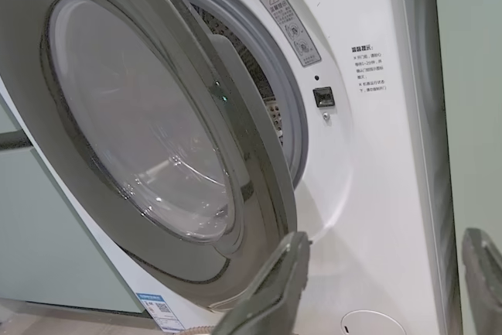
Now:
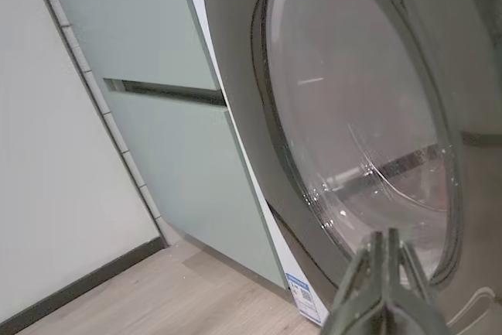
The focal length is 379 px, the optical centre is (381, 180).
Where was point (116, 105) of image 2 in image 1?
out of view
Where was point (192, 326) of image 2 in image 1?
out of view
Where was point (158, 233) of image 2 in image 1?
out of view
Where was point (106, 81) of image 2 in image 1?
out of view
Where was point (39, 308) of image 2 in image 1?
out of view
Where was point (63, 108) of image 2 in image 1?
out of view
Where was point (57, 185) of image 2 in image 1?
out of view
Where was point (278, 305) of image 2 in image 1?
out of view
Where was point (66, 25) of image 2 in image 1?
out of view
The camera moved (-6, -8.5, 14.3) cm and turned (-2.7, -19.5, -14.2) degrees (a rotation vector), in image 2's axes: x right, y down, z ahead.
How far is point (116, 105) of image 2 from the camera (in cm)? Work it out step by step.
Match in image 1: out of view, so can't triangulate
Depth by eye ~ 87.3 cm
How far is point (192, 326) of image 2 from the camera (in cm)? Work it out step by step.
Match in image 1: out of view, so can't triangulate
Depth by eye ~ 84.5 cm
